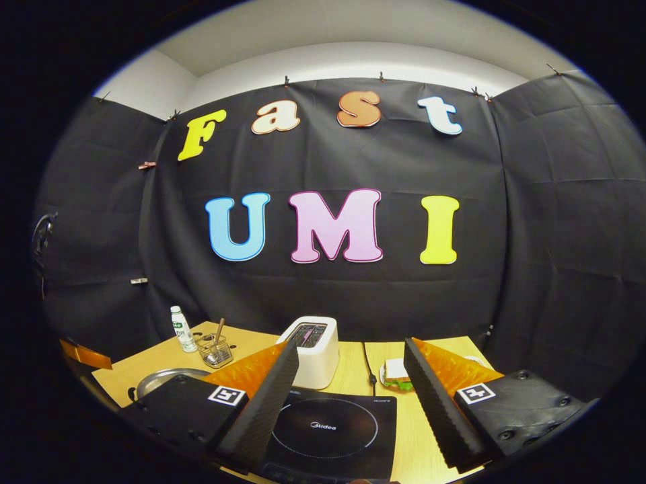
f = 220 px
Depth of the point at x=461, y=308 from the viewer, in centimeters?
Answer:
Looks like 78.2 cm.
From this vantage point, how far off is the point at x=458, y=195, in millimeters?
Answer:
Depth: 764 mm.
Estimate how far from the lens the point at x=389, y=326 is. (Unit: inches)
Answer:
32.6 in, roughly.
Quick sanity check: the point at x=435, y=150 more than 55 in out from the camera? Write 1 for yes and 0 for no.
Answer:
0
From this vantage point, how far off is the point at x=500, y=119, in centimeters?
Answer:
Depth: 64.5 cm.
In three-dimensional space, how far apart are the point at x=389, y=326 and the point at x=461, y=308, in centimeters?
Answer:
It's about 34.3 cm.
